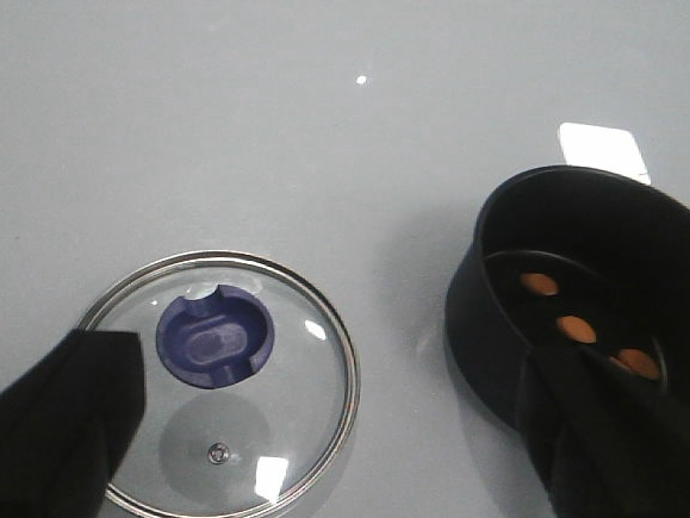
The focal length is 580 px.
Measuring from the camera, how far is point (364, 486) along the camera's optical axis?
1.092 feet

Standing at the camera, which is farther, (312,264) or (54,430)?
(312,264)

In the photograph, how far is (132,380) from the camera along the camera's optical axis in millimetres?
100

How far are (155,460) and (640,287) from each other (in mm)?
328

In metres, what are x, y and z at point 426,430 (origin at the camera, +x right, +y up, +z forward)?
(0.049, -0.103, 0.357)

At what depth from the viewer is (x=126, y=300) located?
1.221 ft

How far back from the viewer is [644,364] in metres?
0.392

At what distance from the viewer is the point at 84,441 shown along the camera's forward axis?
0.080 meters

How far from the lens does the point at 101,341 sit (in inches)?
3.91

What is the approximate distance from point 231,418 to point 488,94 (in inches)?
15.17

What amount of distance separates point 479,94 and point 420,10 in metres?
0.139

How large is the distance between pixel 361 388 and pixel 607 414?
287 mm

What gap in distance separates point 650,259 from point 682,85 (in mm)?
325

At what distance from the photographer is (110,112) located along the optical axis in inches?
18.25

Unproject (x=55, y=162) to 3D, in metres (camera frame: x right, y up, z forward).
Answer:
(-0.212, 0.071, 0.426)

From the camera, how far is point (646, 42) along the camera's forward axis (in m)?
0.654

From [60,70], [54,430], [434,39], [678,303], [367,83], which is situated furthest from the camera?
[434,39]

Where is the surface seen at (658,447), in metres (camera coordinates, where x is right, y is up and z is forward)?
(0.041, -0.025, 0.079)

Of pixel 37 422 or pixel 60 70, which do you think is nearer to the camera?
pixel 37 422

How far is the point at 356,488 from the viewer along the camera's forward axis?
1.087ft

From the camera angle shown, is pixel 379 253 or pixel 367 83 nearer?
pixel 379 253

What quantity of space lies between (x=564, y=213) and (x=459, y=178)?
10.1 centimetres

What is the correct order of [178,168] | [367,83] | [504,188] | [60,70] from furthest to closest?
[367,83], [60,70], [178,168], [504,188]
